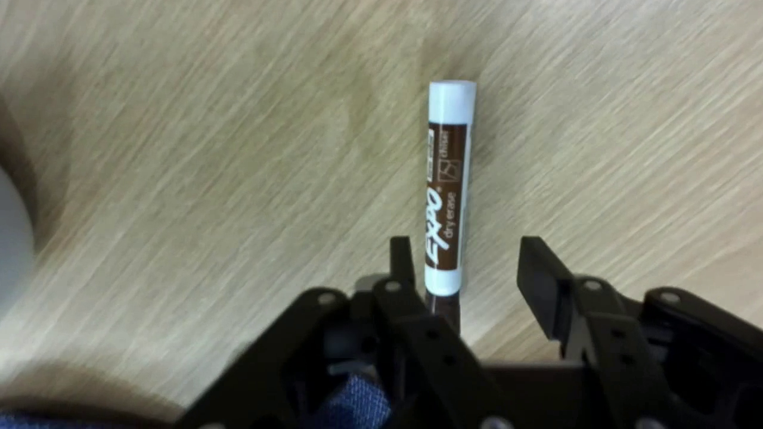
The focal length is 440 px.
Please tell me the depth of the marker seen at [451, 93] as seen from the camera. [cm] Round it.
17 cm
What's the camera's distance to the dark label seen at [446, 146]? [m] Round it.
0.18 m
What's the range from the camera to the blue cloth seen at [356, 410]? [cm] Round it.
24 cm
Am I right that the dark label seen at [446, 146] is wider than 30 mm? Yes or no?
No
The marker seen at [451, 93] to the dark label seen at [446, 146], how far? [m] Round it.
0.02 m
